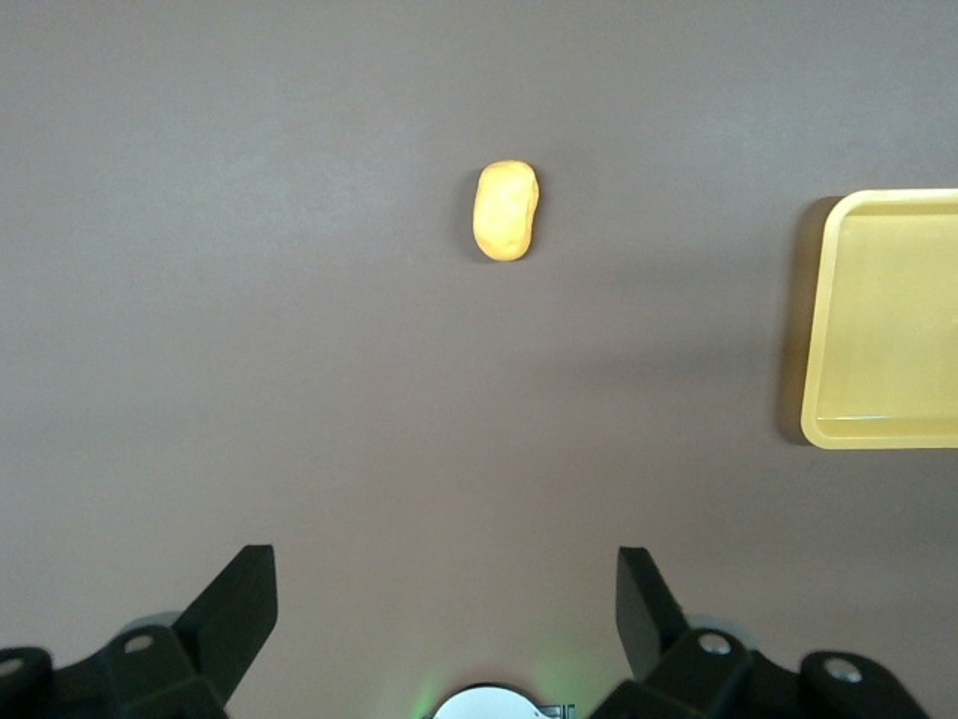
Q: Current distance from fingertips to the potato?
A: Around 0.412 meters to the potato.
